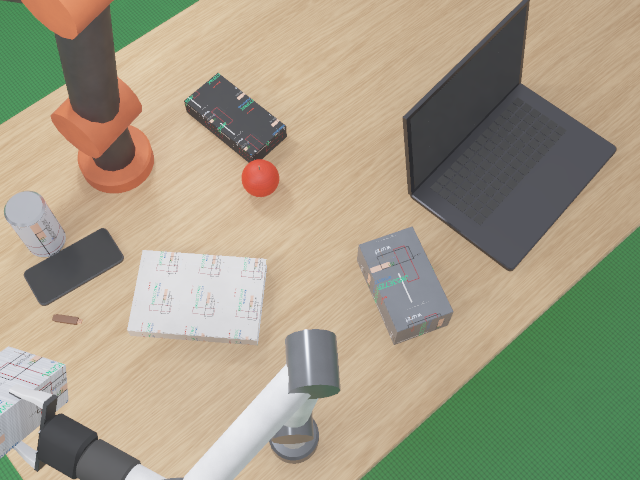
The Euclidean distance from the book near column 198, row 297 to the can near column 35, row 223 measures 0.28 m.
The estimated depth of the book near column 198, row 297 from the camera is 1.30 m.
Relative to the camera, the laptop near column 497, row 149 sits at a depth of 1.45 m.
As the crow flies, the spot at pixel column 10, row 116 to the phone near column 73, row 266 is 1.23 m.
